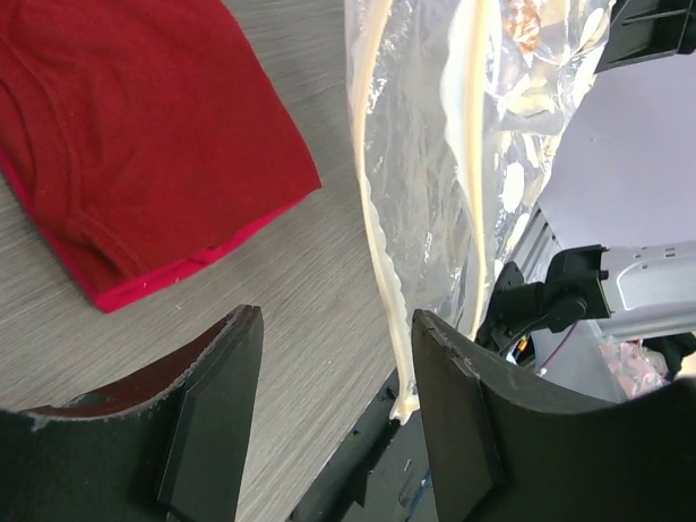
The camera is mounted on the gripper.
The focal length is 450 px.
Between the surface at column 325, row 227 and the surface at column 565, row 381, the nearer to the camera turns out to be the surface at column 325, row 227.
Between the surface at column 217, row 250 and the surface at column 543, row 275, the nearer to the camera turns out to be the surface at column 217, row 250.
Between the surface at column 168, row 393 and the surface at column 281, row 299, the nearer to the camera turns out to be the surface at column 168, row 393.
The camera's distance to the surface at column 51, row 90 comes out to 28 centimetres.
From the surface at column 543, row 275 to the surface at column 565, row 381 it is 18 centimetres.
